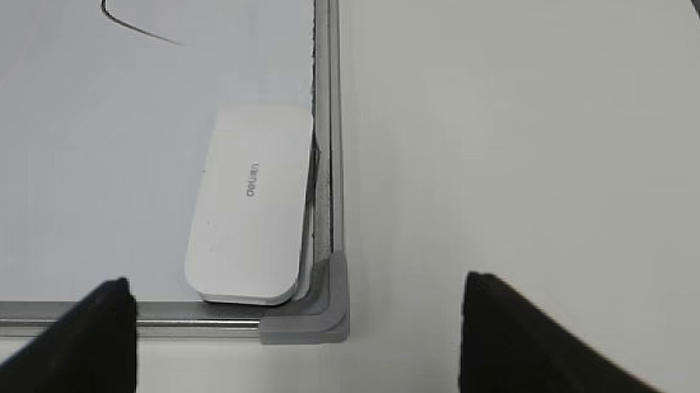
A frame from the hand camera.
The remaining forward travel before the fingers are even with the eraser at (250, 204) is 20.3 cm.
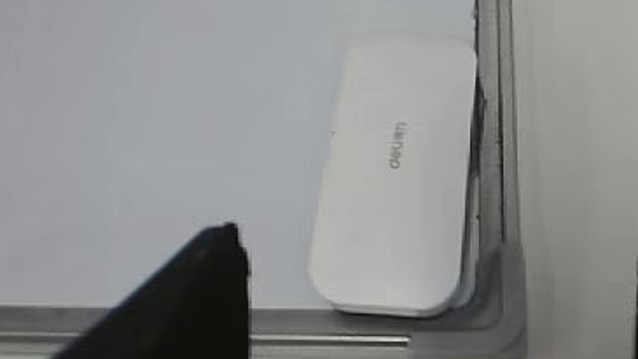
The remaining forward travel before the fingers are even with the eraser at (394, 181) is 20.2 cm.
